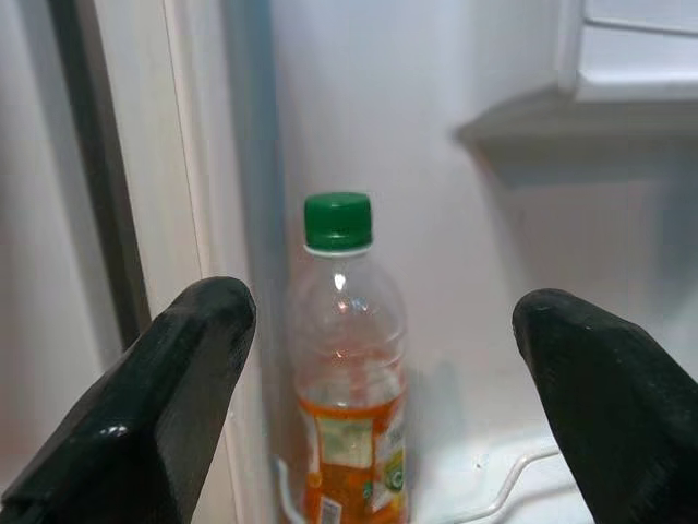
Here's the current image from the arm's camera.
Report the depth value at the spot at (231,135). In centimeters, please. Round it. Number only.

19

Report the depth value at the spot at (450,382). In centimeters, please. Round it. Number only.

28

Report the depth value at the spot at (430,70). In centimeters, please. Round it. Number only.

22

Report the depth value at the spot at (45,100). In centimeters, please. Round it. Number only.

25

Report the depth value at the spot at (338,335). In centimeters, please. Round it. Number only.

21

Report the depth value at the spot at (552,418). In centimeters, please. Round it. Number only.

9

